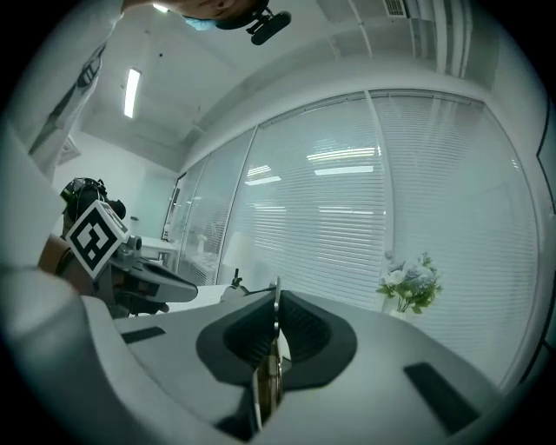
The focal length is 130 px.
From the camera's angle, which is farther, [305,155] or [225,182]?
[225,182]

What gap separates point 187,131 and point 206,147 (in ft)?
4.61

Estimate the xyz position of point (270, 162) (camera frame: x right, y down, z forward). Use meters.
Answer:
(-0.073, -0.509, 1.051)

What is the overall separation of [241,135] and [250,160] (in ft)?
2.38

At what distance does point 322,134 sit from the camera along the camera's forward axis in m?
0.83

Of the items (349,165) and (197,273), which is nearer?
(349,165)

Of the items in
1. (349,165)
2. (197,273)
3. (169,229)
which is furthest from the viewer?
(169,229)

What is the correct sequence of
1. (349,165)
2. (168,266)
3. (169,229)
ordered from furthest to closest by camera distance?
(169,229) → (168,266) → (349,165)

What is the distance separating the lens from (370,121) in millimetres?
647

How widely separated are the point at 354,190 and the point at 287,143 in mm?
717

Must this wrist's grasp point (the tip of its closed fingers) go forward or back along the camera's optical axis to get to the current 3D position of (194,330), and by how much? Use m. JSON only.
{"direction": "back", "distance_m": 0.061}

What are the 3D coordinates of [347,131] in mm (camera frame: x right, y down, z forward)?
(460, -622, 729)

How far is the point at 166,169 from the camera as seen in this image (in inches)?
104.42

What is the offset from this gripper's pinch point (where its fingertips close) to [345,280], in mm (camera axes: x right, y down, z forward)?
(303, 203, 420)

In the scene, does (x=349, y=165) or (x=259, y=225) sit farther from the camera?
(x=259, y=225)

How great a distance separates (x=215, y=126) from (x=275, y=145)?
251.0 cm

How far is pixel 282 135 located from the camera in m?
1.09

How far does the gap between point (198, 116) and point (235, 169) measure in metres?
2.50

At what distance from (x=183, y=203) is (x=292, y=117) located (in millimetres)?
2350

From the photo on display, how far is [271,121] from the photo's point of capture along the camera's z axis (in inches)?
49.65

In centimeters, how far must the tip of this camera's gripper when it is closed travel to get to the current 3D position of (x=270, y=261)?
69.6

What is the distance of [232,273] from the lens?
0.95 metres

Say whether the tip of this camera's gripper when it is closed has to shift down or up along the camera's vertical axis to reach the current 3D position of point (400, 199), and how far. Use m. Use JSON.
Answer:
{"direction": "up", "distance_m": 0.162}

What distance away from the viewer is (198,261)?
133.9 cm

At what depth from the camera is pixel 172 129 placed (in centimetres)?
251.1

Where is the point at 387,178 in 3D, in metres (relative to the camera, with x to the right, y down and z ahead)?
(0.534, -0.221, 0.526)

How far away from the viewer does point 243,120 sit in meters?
1.69
